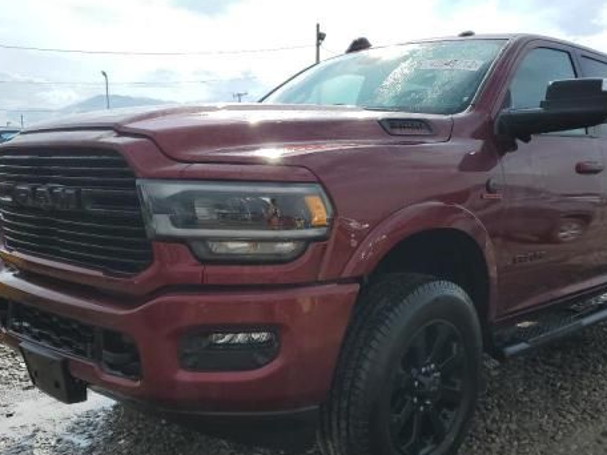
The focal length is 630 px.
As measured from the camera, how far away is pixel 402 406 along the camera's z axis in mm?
2397

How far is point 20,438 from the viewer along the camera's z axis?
3.06 m

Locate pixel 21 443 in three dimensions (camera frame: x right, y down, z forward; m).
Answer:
(-1.32, 1.02, 3.00)

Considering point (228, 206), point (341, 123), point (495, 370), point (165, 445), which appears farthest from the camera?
point (495, 370)

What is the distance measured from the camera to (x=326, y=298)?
202 centimetres

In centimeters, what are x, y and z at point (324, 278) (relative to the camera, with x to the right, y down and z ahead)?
(7, 17, 202)

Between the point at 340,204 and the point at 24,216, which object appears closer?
the point at 340,204

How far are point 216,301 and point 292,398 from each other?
41 cm

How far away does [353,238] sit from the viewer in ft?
6.84

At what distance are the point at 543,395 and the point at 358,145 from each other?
2.11 metres

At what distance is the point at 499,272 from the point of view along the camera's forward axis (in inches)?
110

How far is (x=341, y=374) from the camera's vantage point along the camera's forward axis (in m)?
2.17

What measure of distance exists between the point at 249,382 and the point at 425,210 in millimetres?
913

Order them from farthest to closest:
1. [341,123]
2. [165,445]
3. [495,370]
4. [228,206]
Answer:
[495,370]
[165,445]
[341,123]
[228,206]

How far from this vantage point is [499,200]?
8.88ft

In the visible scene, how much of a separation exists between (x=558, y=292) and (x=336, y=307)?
5.83 ft

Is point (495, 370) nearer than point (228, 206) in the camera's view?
No

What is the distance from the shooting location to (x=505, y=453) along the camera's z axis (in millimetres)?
2798

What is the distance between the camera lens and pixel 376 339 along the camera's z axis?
7.18 ft

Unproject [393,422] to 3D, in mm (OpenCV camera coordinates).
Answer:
(341, 742, 2329)

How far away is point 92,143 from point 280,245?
0.73m

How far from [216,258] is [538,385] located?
8.25 ft
